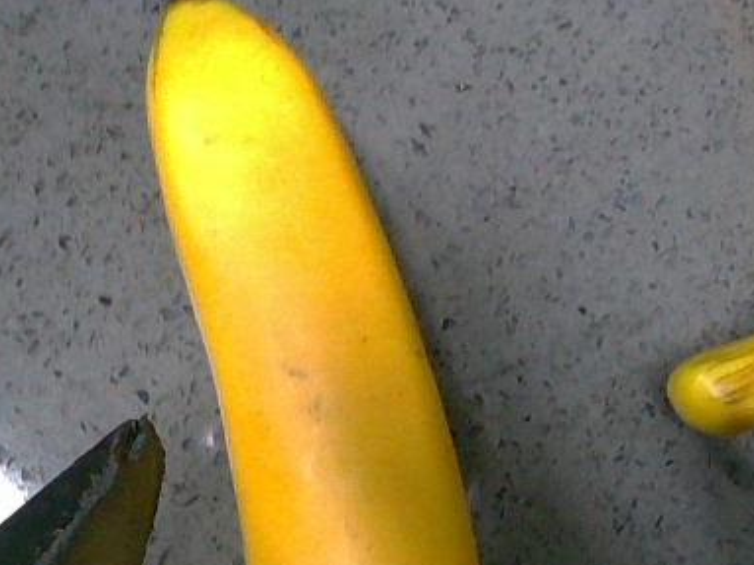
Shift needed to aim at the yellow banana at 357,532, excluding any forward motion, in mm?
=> 13 millimetres to the left and 19 millimetres down.
